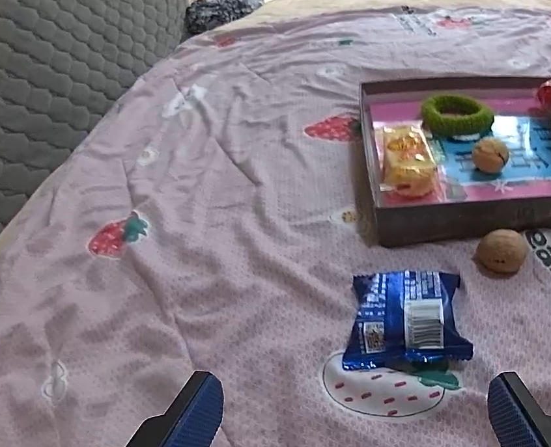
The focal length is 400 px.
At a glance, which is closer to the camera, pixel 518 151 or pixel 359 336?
pixel 359 336

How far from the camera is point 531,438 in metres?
0.069

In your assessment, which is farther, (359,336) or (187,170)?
(187,170)

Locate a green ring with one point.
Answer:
(457, 112)

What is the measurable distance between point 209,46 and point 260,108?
0.362m

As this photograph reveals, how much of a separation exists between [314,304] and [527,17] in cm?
83.9

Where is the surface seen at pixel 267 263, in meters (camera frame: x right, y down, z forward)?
(-0.006, 0.029, 0.287)

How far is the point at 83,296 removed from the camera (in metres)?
0.300

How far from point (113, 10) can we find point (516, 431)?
100.9 cm

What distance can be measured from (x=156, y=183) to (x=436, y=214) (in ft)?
0.930

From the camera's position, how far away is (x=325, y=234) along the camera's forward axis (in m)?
0.301

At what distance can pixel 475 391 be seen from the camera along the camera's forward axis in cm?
18.0

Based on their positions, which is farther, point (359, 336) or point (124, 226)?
point (124, 226)

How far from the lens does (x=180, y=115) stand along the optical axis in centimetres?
53.9

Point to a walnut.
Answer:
(490, 157)

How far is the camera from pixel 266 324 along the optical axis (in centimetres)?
24.5

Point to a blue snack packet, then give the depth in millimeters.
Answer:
(406, 320), 203 millimeters

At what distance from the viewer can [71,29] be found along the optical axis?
0.658 meters

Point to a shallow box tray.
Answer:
(522, 219)

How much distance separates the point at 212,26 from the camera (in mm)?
1107

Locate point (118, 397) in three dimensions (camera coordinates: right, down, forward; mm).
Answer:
(-105, 105, 226)
